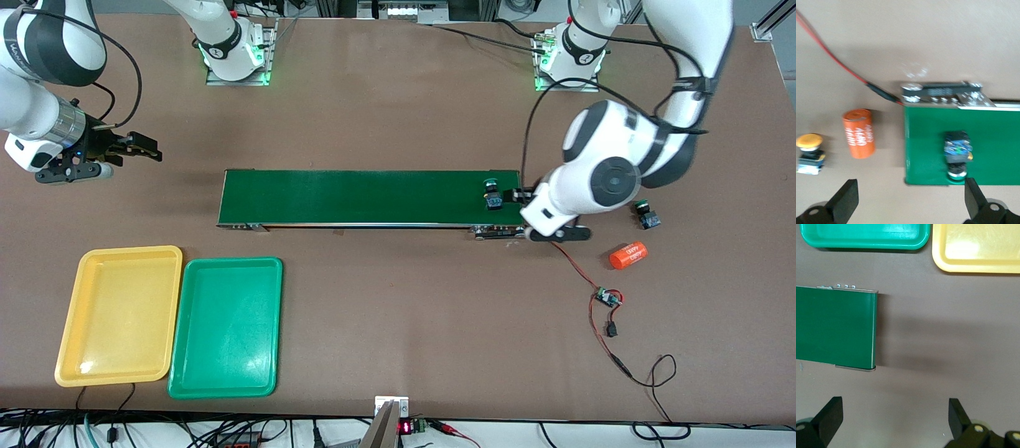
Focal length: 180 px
Measured from the fingertips, the orange cylinder located at (859,133) is seven inches away.
The fingertips would come level with the yellow-capped button located at (810,153) after a forward move of seven inches.
The lateral correction needed for the yellow-capped button located at (810,153) is to the left.
